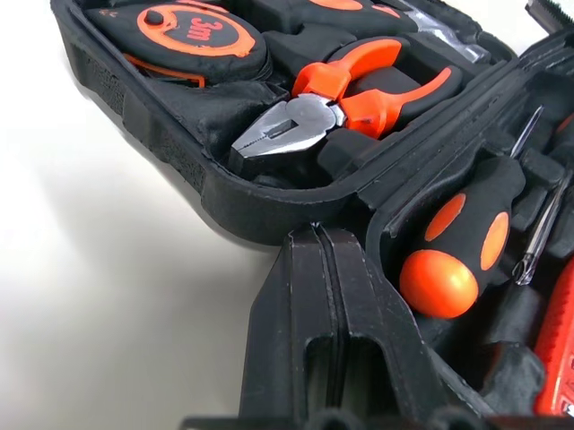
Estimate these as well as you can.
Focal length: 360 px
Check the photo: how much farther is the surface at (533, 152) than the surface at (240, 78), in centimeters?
~2.0 centimeters

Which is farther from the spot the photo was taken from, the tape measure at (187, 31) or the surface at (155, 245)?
the tape measure at (187, 31)

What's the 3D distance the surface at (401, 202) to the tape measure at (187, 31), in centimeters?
~9.6 centimeters

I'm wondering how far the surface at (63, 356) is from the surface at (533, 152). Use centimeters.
~17.9 centimeters

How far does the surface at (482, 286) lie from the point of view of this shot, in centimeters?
~9.6 centimeters

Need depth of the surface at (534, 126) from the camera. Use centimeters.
~16.8 centimeters

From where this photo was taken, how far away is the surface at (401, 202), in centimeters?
~10.0 centimeters

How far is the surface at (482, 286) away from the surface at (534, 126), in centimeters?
~11.5 centimeters

